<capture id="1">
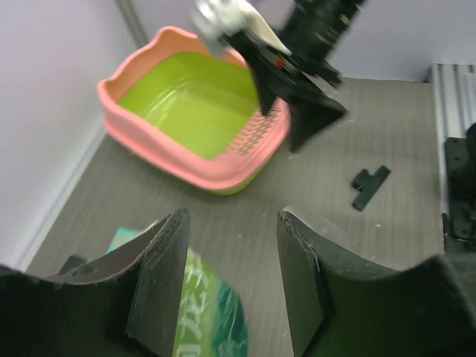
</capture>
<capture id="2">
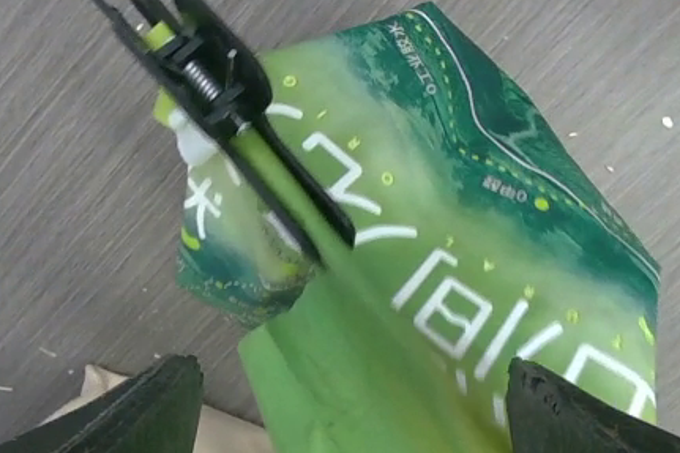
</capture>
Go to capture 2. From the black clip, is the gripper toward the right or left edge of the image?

right

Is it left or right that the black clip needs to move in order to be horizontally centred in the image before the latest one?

left

